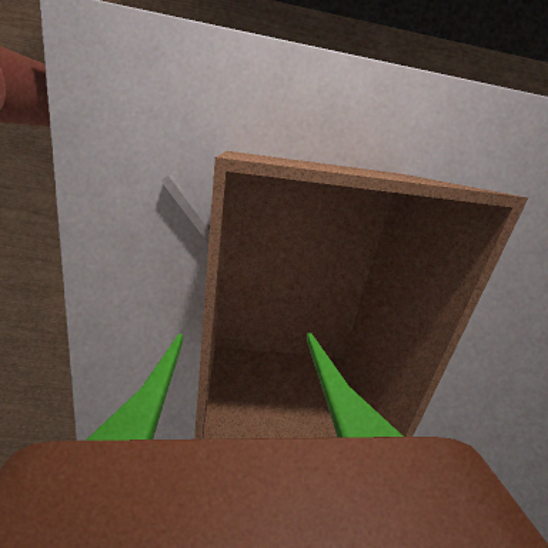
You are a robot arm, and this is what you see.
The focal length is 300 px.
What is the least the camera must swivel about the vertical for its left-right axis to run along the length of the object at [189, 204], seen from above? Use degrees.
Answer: 58
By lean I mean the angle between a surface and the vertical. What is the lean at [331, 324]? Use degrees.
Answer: 90
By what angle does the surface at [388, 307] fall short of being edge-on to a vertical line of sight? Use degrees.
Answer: 0
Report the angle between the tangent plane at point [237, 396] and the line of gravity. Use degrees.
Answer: 0
